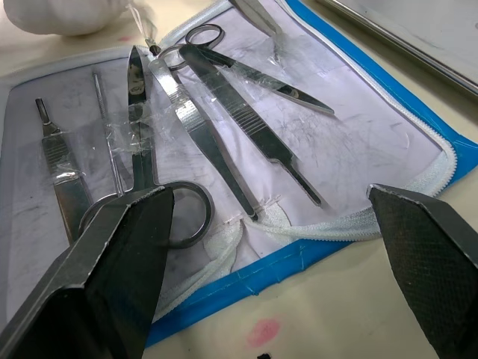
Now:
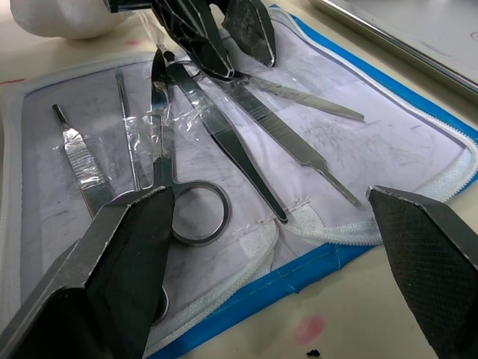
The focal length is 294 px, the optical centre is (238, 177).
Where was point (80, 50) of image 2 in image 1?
[71, 46]
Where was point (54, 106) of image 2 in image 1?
[38, 100]
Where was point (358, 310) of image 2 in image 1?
[317, 315]
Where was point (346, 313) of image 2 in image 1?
[303, 317]
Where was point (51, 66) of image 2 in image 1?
[41, 61]
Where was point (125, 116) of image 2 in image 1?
[103, 112]
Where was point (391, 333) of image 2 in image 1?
[347, 341]
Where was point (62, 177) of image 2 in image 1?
[36, 172]
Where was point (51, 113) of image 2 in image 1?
[33, 106]
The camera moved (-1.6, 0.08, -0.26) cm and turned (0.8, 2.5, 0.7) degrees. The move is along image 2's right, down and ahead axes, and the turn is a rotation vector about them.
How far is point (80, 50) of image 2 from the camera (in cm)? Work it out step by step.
Match in image 1: (71, 46)
Lens distortion: small
With the camera's turn undone = (71, 46) rotated by (-0.8, -2.5, -0.7) degrees = (53, 50)
Parallax in x = 53 - 80 = -27 px
Pixels from centre = 53 - 238 = -185 px
Depth = (focal length · move right - pixels from centre · move ahead) / parallax = (294 · (-1.6) - (-185) · (-0.26)) / (-27) = (-470.4 - 48.1) / (-27) = -518.5 / (-27) = 19.2 cm
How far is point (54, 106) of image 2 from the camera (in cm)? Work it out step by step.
Match in image 1: (38, 100)
Lens distortion: small
With the camera's turn undone = (38, 100) rotated by (-0.8, -2.5, -0.7) degrees = (18, 105)
Parallax in x = 18 - 54 = -36 px
Pixels from centre = 18 - 238 = -220 px
Depth = (focal length · move right - pixels from centre · move ahead) / parallax = (294 · (-1.6) - (-220) · (-0.26)) / (-36) = (-470.4 - 57.2) / (-36) = -527.6 / (-36) = 14.7 cm
